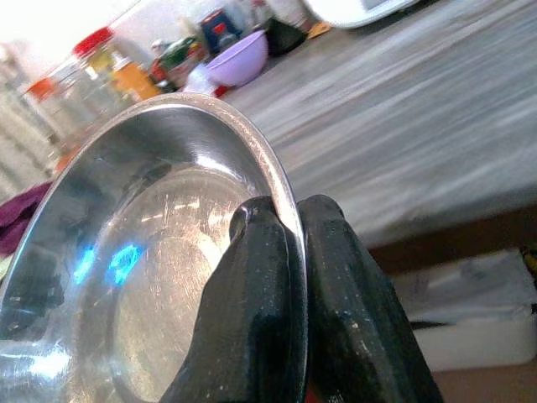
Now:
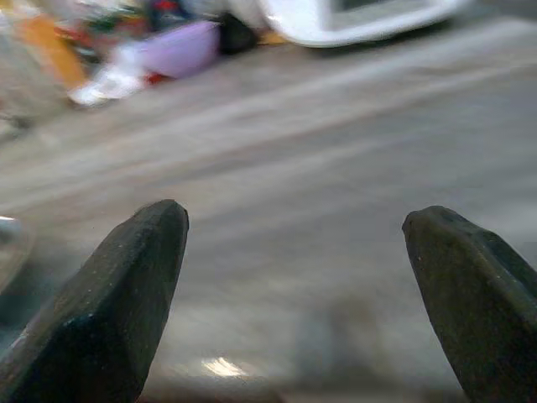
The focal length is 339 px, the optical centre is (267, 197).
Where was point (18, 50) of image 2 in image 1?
[113, 96]
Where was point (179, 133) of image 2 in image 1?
[262, 121]
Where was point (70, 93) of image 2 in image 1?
hidden
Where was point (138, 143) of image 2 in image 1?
hidden
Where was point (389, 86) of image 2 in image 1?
[428, 40]
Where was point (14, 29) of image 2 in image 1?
[108, 81]
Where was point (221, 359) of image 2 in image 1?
hidden
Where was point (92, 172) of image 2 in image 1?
hidden
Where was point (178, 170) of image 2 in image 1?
[272, 144]
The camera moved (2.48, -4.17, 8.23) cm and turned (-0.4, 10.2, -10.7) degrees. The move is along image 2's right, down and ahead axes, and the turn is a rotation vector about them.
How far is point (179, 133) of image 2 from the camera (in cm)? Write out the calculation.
Match in image 1: (262, 121)
Lens distortion: small
With the camera's turn undone = (262, 121) rotated by (0.4, -10.2, 10.7) degrees = (216, 112)
Shift in x = 216 - 179 = 37 px
Pixels from centre = 216 - 267 = -51 px
Depth = (focal length · move right - pixels from centre · move ahead) / shift = (339 · 2.48 - (-51) · 8.23) / 37 = (840.72 - (-419.73)) / 37 = 1260.45 / 37 = 34.1 cm
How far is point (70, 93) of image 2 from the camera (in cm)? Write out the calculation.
Match in image 1: hidden, so can't triangulate
Estimated depth ≈ 60.2 cm
